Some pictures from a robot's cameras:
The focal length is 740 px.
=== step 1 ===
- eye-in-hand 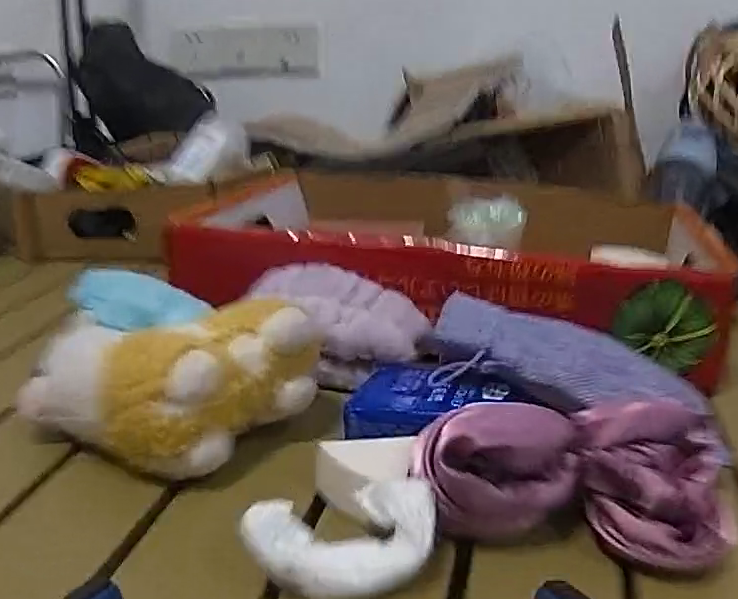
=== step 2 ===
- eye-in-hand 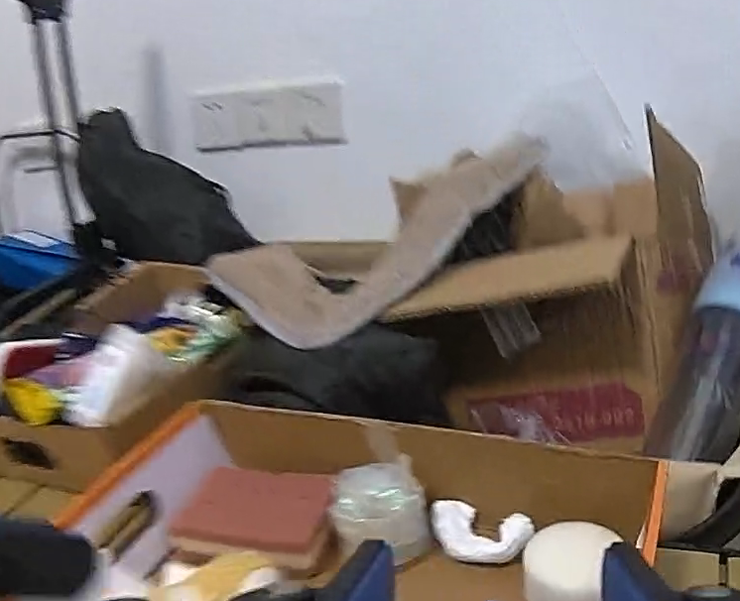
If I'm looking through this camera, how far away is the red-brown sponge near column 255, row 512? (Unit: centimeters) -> 44.2 centimetres
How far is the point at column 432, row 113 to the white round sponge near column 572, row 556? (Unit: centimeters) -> 69.3 centimetres
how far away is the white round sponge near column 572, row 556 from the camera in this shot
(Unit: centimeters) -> 36.7 centimetres
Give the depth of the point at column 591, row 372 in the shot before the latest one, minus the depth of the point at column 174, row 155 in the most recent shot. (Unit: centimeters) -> -82.5 centimetres
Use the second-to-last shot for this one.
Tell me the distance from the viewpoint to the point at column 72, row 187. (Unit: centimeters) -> 66.2 centimetres
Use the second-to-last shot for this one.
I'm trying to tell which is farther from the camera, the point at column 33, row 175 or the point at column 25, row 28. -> The point at column 25, row 28
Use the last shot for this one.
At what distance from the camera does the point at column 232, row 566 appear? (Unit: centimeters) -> 36.7 centimetres
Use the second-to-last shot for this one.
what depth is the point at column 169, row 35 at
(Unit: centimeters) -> 116.5 centimetres
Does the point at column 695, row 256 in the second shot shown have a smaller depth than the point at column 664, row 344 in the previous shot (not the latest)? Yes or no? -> No
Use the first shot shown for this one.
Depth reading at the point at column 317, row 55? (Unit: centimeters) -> 113.1 centimetres
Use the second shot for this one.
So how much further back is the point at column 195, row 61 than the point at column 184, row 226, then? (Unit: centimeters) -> 16.3 centimetres
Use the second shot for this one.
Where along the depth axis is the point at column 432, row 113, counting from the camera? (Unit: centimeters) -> 94.5 centimetres
